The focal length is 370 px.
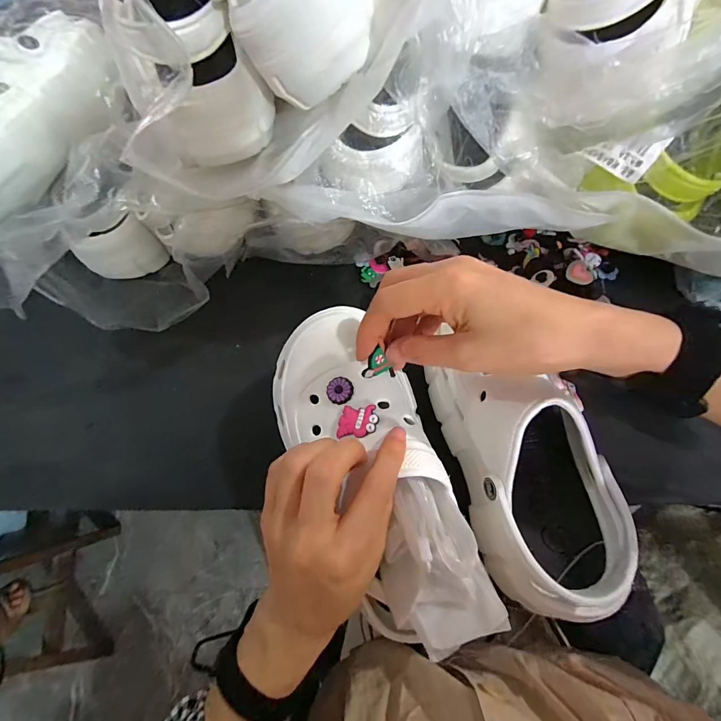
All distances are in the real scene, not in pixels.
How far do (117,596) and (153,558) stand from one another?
11.7 cm

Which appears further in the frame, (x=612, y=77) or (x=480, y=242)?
(x=480, y=242)

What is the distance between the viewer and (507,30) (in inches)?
10.04

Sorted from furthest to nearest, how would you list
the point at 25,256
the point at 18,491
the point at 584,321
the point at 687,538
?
the point at 18,491, the point at 687,538, the point at 25,256, the point at 584,321

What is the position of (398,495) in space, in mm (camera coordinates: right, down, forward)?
(25, 90, 246)

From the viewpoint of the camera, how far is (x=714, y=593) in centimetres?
58.2

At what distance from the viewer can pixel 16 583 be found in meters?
0.788

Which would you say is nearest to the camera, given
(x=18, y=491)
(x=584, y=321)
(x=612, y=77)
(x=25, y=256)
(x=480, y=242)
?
(x=584, y=321)

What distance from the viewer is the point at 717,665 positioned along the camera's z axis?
0.545 m

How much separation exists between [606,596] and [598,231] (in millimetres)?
301

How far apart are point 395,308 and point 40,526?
42.36 inches

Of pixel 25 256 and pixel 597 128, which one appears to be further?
pixel 25 256

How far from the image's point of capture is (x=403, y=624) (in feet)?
0.772

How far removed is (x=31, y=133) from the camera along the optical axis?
334mm

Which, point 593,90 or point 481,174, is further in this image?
point 481,174

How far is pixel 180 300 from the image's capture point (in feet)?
1.366

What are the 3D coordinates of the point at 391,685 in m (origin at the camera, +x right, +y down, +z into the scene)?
(0.022, 0.234, 0.267)

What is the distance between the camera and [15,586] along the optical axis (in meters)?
0.784

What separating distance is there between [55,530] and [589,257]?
1.211 m

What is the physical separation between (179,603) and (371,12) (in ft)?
3.871

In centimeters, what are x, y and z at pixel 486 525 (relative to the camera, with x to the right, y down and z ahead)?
(9.2, 12.1, 27.2)

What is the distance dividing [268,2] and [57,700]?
1.306 m

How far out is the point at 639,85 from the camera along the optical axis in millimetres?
236
